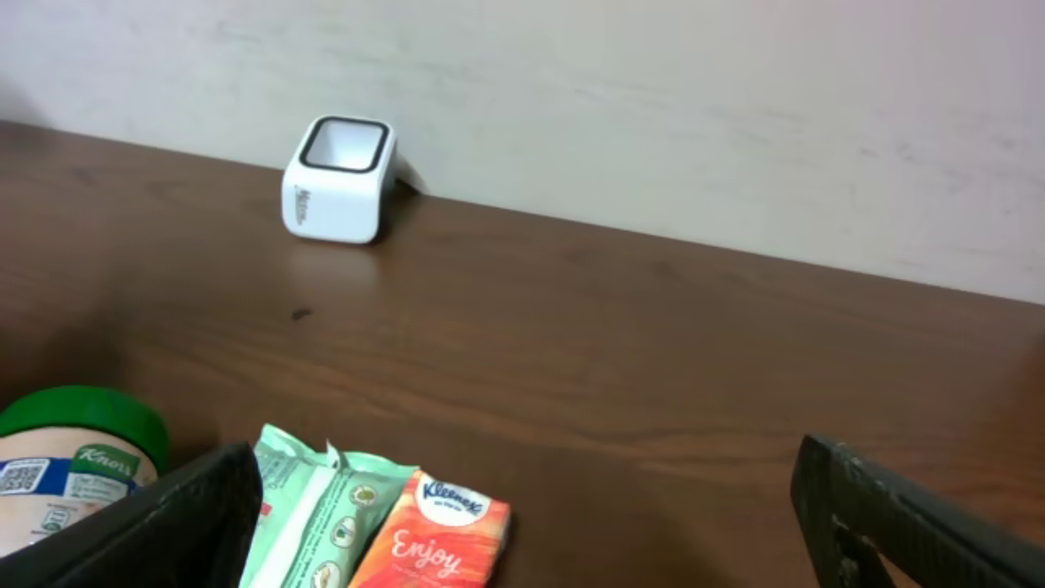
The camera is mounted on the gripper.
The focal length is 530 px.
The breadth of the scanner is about 9 cm.
